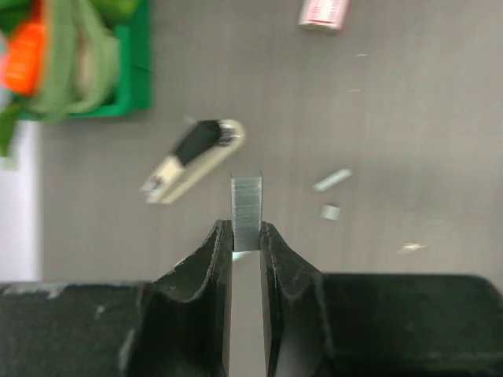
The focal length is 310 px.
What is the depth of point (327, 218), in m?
0.336
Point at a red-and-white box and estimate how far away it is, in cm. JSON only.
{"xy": [322, 15], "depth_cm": 30.8}
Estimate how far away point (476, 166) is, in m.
0.276
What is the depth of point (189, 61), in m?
0.392
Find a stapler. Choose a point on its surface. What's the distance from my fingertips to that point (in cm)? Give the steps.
Where the fingertips would meet: pixel (245, 228), depth ≈ 14.9 cm
Stapler: pixel (212, 140), depth ≈ 33.1 cm
Ahead = object depth − fingertip depth = 33.1 − 14.9 = 18.2 cm
Right of the fingertips ≈ -3.9 cm
Down from the fingertips ≈ -7.1 cm
Total distance = √(ahead² + right² + down²) = √(18.2² + (-3.9)² + (-7.1)²) = 19.9 cm
